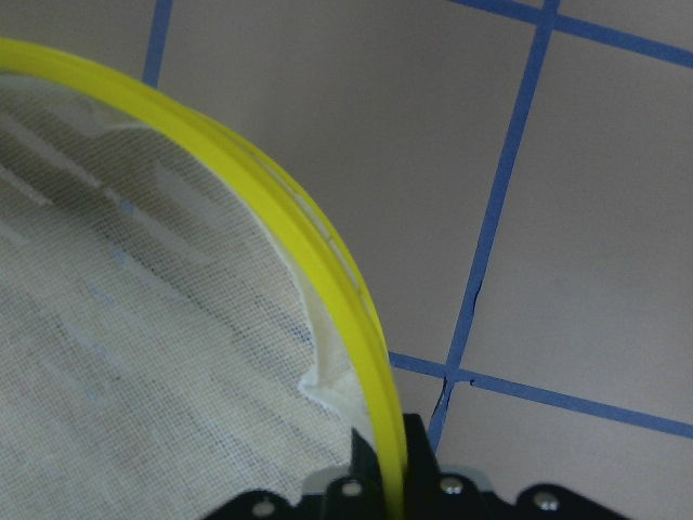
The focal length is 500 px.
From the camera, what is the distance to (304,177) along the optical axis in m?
0.327

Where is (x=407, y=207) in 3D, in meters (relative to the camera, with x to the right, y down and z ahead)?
(0.036, -0.032, 0.330)

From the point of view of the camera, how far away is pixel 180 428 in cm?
16.2

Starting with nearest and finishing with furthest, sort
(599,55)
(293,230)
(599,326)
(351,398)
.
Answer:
(293,230), (351,398), (599,55), (599,326)

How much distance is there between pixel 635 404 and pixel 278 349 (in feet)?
0.993

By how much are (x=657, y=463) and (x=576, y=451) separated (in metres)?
0.060

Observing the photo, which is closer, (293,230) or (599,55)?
(293,230)

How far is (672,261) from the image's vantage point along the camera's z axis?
1.102 feet

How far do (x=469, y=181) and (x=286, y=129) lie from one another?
12.4 cm

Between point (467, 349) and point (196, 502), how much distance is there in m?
0.219

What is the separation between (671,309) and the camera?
34.0 cm

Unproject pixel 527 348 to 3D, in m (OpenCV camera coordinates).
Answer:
(0.120, 0.063, 0.343)

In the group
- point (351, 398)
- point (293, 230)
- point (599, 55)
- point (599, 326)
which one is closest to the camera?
point (293, 230)

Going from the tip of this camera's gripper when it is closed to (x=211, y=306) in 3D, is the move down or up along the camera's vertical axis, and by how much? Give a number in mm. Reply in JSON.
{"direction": "up", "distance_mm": 45}

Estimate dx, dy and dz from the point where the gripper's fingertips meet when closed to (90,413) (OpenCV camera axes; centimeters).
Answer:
(-9.7, -0.9, 0.4)

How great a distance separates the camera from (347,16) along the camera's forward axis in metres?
0.315

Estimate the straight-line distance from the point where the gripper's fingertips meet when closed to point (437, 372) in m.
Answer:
0.192

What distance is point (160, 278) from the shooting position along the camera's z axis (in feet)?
0.513

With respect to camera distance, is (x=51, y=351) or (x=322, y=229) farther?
(x=51, y=351)

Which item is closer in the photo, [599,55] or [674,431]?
[599,55]

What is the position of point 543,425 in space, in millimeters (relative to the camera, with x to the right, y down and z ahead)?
(133, 118, 350)

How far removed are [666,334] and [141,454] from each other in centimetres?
33.6

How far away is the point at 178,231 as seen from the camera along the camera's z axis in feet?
0.499

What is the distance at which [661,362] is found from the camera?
1.133 ft

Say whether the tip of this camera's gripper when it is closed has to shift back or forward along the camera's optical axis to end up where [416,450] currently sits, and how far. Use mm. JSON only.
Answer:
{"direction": "back", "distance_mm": 27}

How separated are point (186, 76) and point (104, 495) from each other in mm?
249

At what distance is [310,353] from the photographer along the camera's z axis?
153mm
